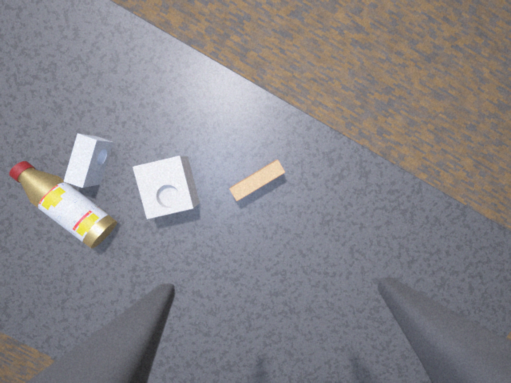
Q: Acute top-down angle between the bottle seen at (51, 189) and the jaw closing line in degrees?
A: roughly 41 deg
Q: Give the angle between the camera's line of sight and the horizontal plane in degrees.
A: roughly 84 deg
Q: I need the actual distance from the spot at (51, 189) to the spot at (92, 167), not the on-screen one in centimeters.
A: roughly 6 cm
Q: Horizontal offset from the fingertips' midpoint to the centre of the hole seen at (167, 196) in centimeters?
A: roughly 13 cm
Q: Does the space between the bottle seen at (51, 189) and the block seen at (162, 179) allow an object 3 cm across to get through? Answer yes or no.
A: yes
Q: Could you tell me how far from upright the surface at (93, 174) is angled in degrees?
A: roughly 0 deg
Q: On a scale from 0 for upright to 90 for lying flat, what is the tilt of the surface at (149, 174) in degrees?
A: roughly 90 deg
